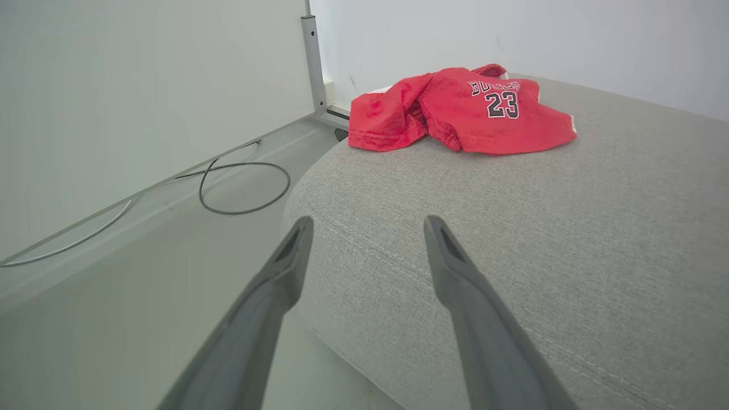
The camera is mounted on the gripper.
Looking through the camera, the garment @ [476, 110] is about 28.0 centimetres away.
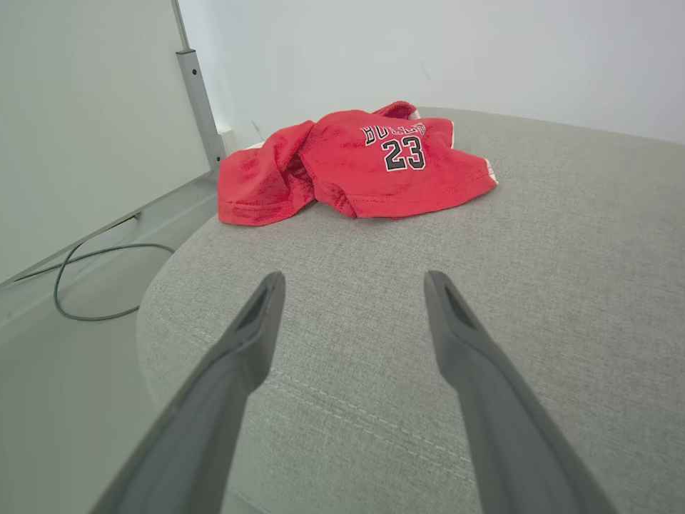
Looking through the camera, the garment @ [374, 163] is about 28.1 centimetres away.
